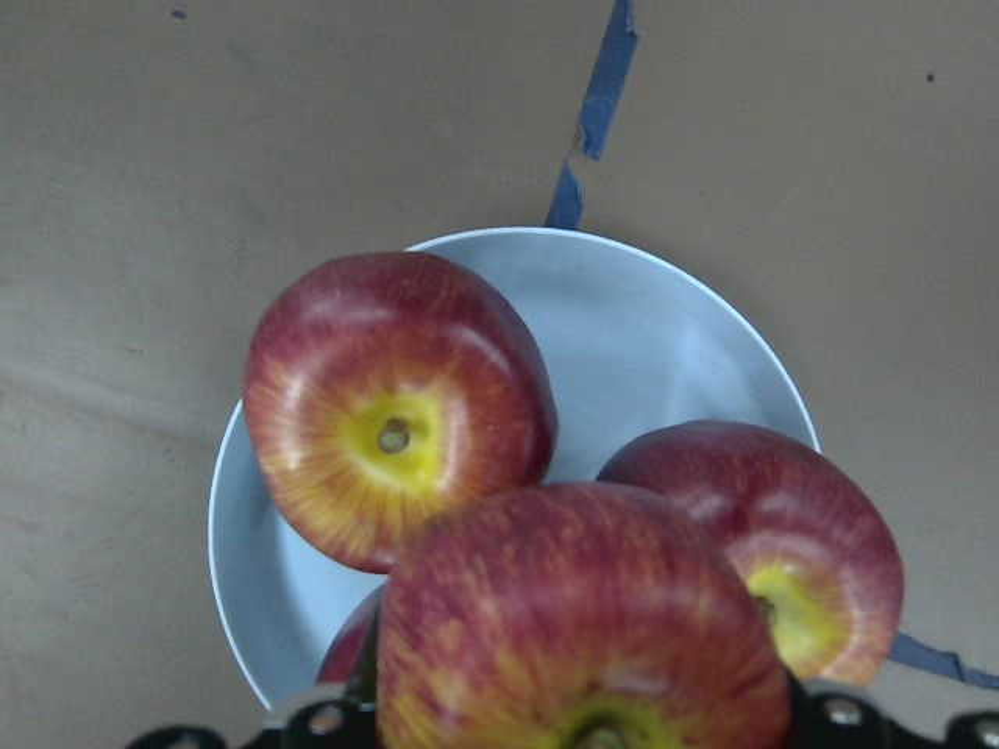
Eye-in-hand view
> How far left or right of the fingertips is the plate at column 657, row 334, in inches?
1.3 in right to line up with the plate at column 657, row 334.
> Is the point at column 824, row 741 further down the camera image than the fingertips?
Yes.
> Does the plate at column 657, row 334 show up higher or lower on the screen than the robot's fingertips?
The plate at column 657, row 334 is higher in the photo.
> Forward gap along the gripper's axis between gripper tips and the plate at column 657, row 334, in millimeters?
I'd say 64 mm.
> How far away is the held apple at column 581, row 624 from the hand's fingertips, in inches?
About 2.3 in straight-line.
